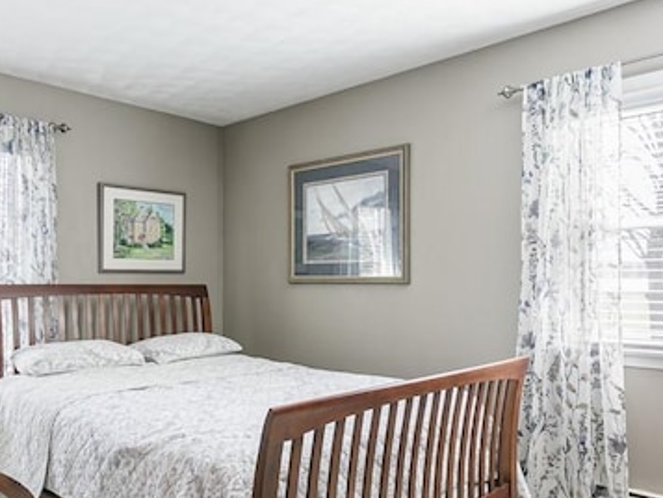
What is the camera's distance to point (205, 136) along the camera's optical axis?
4.92 meters

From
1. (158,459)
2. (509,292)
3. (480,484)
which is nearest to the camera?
(158,459)

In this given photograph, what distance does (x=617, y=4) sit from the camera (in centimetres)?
309

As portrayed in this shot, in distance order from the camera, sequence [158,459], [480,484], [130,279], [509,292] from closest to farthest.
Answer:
[158,459] → [480,484] → [509,292] → [130,279]

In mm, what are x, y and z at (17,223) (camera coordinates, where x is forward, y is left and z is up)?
(3523, 2004, 163)

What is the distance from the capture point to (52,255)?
3.67m

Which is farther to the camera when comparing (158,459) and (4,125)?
(4,125)

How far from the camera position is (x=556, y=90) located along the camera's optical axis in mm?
3151

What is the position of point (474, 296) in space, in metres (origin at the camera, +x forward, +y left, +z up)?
(3.50, -0.80, -0.28)

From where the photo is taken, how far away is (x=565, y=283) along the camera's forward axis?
3.05 metres

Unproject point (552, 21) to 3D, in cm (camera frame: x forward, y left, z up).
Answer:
(325, -110, 115)

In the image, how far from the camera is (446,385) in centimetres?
234

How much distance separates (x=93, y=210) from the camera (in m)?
4.04

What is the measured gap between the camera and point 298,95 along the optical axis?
4.32 meters

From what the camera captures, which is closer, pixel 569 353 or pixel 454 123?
pixel 569 353

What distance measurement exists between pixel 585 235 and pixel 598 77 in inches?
29.7

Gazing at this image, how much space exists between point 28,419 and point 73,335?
1.14 meters

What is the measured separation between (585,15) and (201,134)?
2.91 m

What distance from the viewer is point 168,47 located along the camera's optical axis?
3.33 metres

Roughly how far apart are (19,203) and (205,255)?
1.64m

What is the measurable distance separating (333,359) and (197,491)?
2447 millimetres

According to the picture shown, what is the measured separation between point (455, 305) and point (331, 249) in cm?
101
